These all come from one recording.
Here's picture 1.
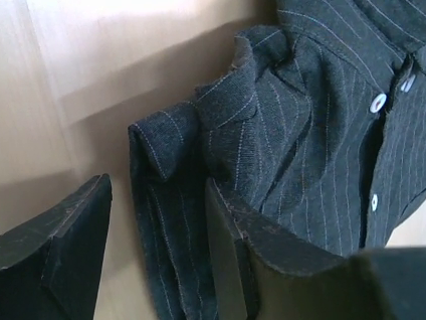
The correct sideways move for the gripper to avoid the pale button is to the left.
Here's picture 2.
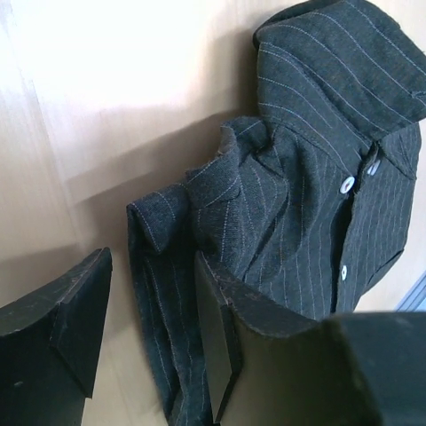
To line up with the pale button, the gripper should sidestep right.
